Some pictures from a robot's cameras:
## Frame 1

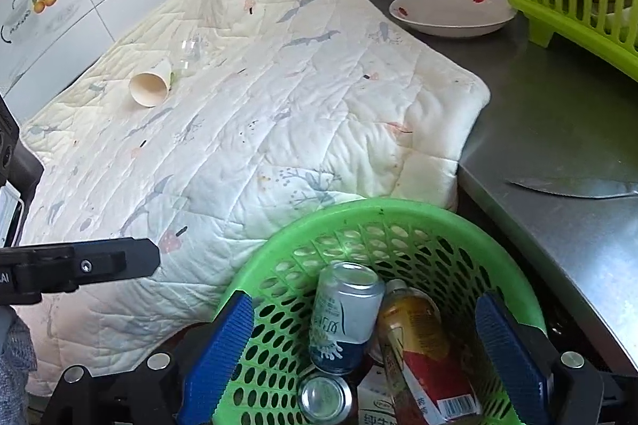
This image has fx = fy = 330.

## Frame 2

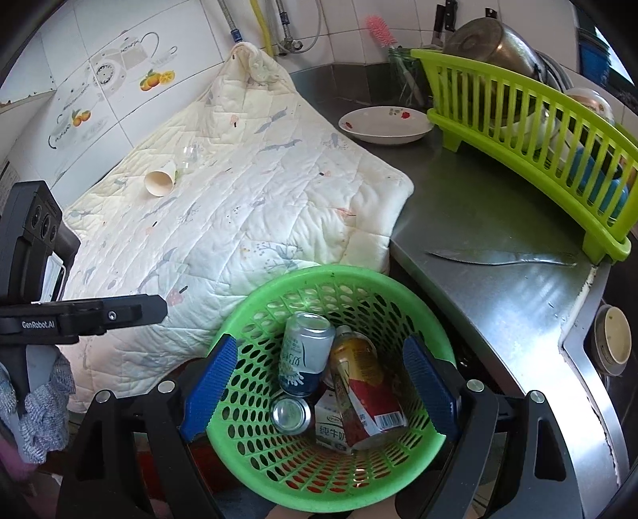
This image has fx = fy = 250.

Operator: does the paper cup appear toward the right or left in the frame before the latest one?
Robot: left
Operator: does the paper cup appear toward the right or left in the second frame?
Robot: left
